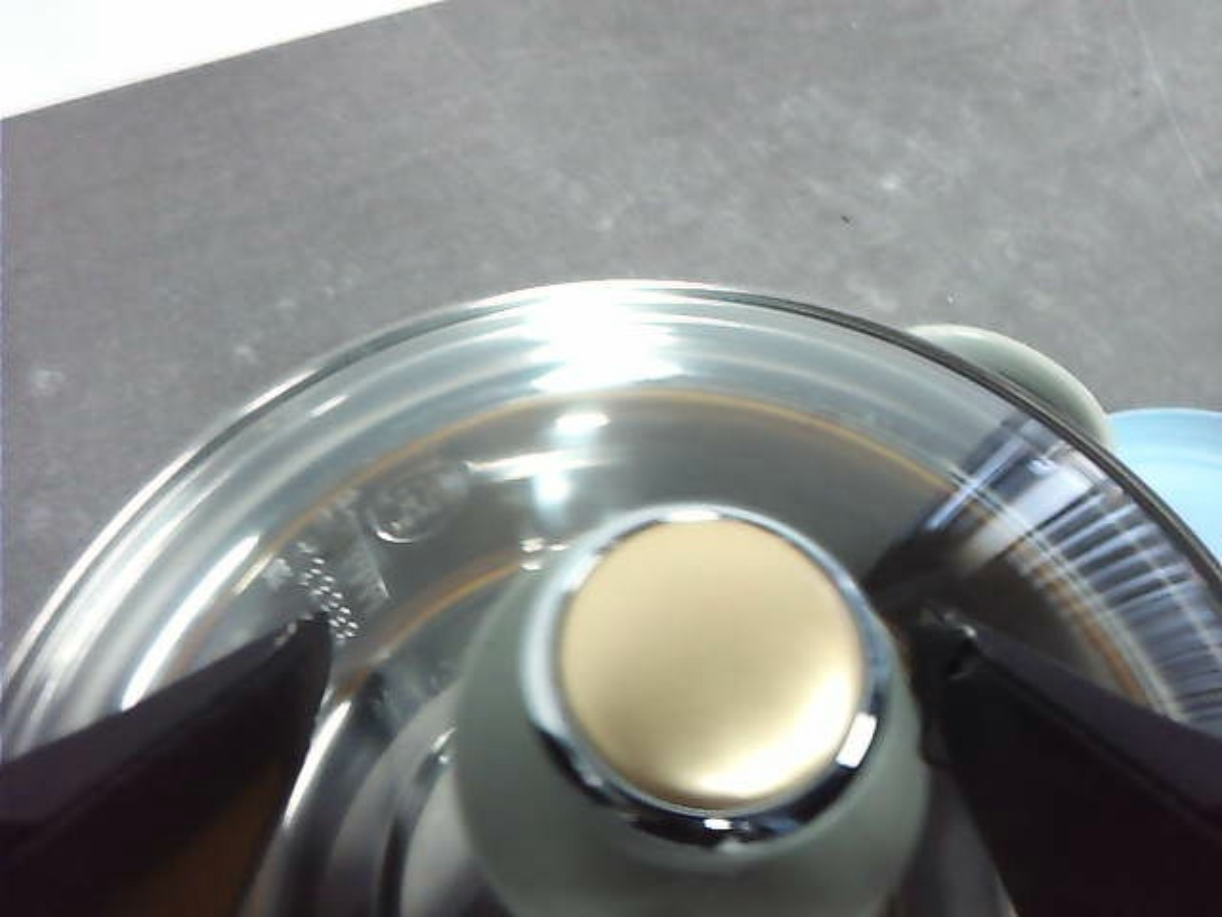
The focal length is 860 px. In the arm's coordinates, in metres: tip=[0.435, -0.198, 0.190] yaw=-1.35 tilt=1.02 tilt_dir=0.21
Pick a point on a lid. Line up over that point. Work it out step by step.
Lid: pixel (575, 440)
Going straight down, the gripper lands at: (624, 635)
Offset right in the picture ~ -0.012 m
Offset up in the picture ~ 0.076 m
Picture right, in the arm's axes = (cos(yaw), sin(yaw)) = (cos(-1.35), sin(-1.35)) = (0.219, -0.976)
Picture up, in the arm's axes = (-sin(yaw), cos(yaw)) = (0.976, 0.219)
Move = offset right * picture right + offset up * picture up = -0.012 * (0.219, -0.976) + 0.076 * (0.976, 0.219) = (0.072, 0.028) m
New position = tip + move = (0.435, -0.198) + (0.072, 0.028) = (0.507, -0.170) m
Distance to move = sqrt(0.072**2 + 0.028**2) = 0.077 m
Lined up before the move (within 0.02 m)? 0.077 >= 0.02, so no
